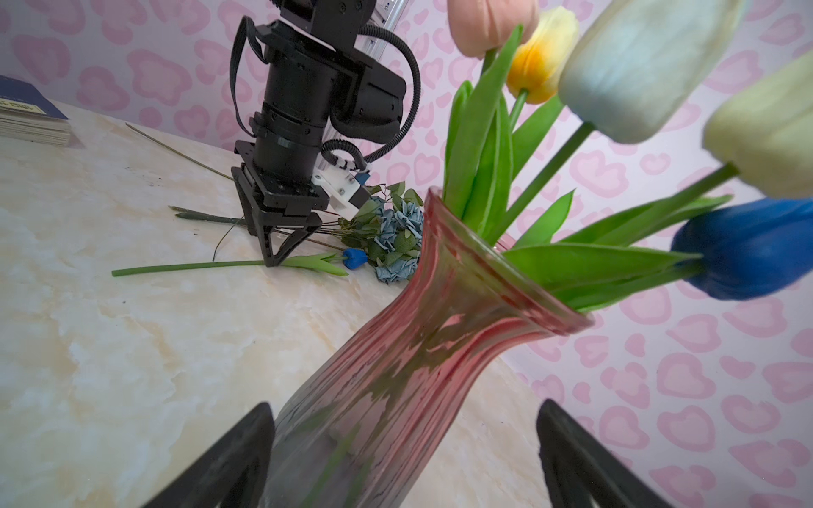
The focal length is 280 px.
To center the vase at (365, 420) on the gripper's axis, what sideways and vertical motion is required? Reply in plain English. To aim the arm at the vase at (365, 420), jog it 19 mm to the left and 52 mm down.
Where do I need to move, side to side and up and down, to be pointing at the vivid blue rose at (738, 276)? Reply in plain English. In its own frame, the gripper should go toward the vivid blue rose at (738, 276) by 120 mm to the right and 36 mm up.
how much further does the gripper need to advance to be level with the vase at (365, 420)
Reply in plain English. Measured along the approach axis, the fingertips are short of the vase at (365, 420) by 35 mm.
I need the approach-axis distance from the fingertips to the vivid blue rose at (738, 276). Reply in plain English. Ignoring sideways offset, the vivid blue rose at (738, 276) is ahead of the fingertips along the gripper's axis by 24 mm.
